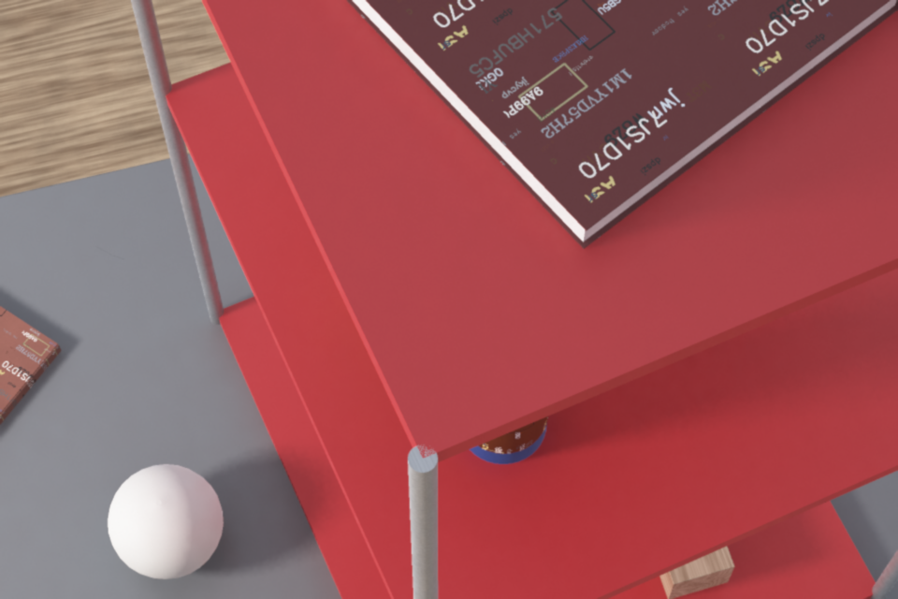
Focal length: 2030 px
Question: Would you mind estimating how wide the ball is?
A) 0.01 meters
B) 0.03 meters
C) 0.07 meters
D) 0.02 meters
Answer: C)

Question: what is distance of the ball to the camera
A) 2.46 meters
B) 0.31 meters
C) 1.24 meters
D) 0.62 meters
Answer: C)

